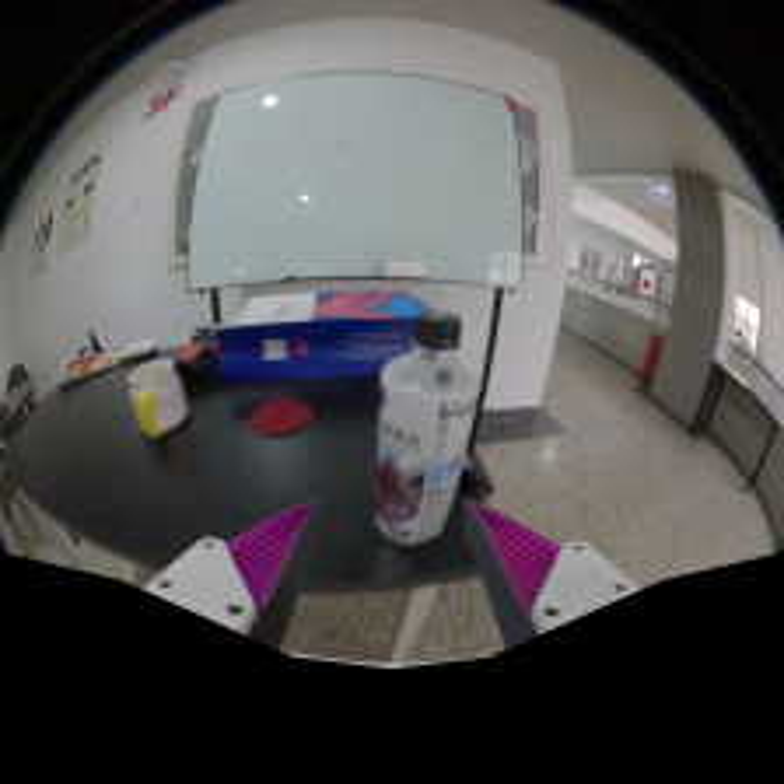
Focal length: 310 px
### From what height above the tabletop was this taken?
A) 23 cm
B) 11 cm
A) 23 cm

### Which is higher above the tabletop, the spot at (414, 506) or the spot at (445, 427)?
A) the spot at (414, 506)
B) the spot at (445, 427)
B) the spot at (445, 427)

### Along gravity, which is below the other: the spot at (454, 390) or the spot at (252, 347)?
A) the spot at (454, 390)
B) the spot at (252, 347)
B) the spot at (252, 347)

